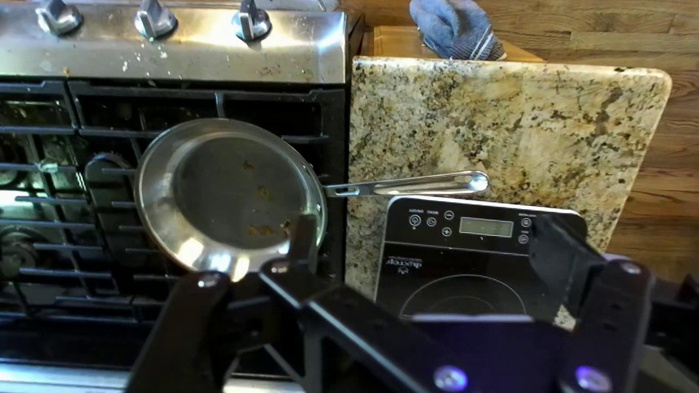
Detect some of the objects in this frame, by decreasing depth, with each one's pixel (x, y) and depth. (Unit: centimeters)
blue cloth: [461, 29], 64.8 cm
black induction cooktop: [440, 256], 60.4 cm
stainless steel frying pan: [225, 195], 59.2 cm
gas stove: [86, 87], 53.7 cm

